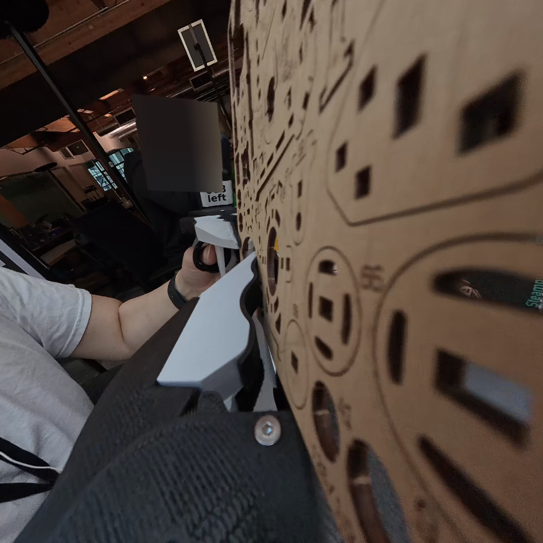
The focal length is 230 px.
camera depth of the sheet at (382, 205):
3.3 cm.
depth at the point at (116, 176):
146.8 cm.
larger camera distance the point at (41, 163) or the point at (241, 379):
The point at (41, 163).
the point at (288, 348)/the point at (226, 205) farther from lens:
The point at (226, 205).
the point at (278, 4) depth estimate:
6.7 cm.
